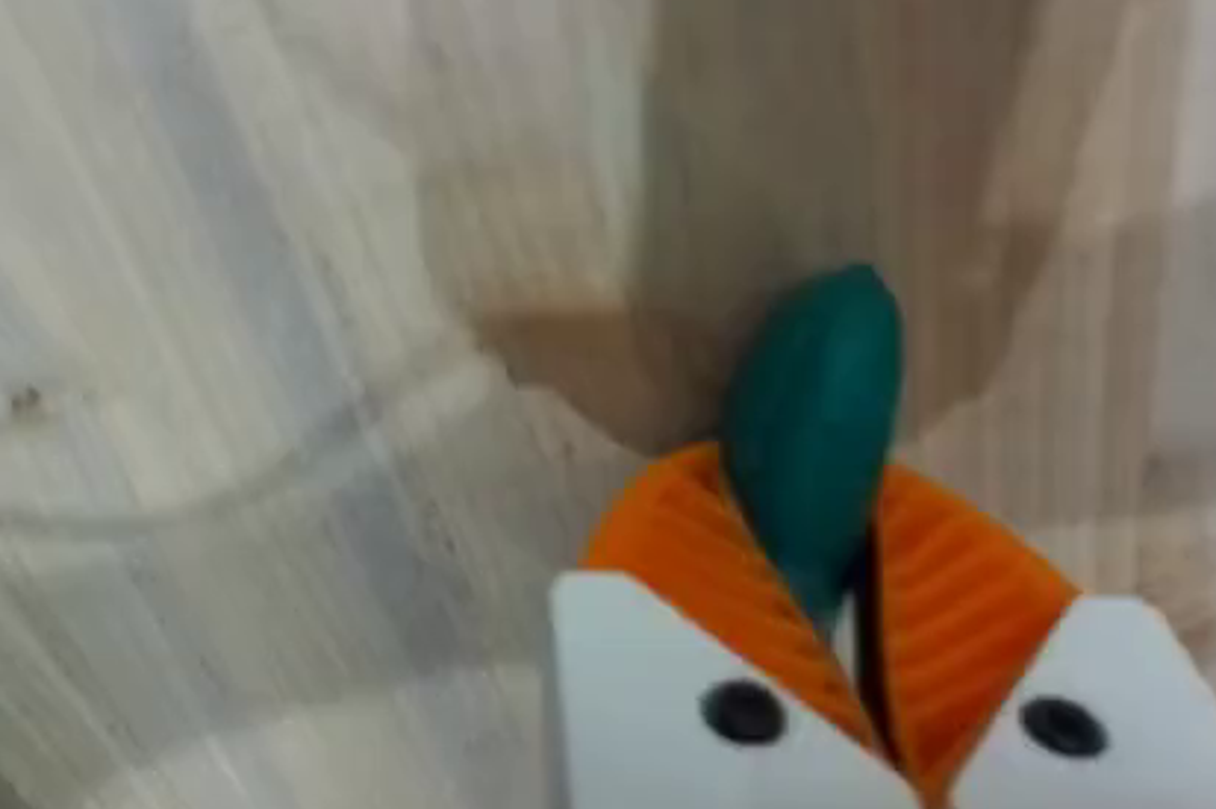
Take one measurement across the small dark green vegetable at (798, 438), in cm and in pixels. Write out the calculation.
Physical size ≈ 2.9 cm
Edges: (720, 421), (887, 459)
Size in pixels = sqrt((887 - 720)^2 + (459 - 421)^2) = 171 px
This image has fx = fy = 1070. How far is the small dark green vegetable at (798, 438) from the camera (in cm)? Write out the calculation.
Depth = focal length * physical size / size in pixels = 1070 * 2.9 / 171 = 18.1 cm
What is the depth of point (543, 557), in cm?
21.8
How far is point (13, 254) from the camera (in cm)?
17.6
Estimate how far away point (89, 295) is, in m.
0.180
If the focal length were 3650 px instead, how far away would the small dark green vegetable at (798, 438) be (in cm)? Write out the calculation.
Depth = focal length * physical size / size in pixels = 3650 * 2.9 / 171 = 61.9 cm
